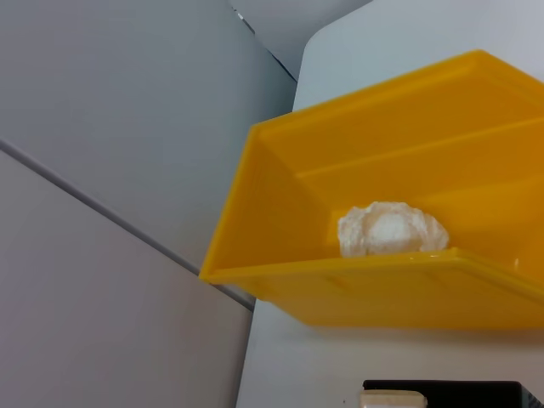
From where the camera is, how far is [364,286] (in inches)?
11.89

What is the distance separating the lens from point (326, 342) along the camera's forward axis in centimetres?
40.8

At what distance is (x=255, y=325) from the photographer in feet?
1.534

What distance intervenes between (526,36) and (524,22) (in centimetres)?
1.8

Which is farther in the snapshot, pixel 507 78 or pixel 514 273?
pixel 507 78

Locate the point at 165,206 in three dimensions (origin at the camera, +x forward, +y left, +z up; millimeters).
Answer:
(439, 86, -1)

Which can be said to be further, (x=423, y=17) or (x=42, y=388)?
(x=423, y=17)

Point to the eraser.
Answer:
(392, 399)

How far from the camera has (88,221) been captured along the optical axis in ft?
1.224

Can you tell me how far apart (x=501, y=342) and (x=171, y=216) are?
267 millimetres

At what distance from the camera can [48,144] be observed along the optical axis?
0.367 m

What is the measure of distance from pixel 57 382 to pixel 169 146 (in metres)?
0.225

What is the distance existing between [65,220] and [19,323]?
0.075 m

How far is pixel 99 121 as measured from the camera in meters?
0.413

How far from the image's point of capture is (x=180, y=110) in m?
0.506

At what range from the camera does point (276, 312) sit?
45.9 centimetres

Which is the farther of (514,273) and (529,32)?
(529,32)

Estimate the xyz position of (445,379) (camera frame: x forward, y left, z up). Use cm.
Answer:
(33.5, -11.5, -11.1)
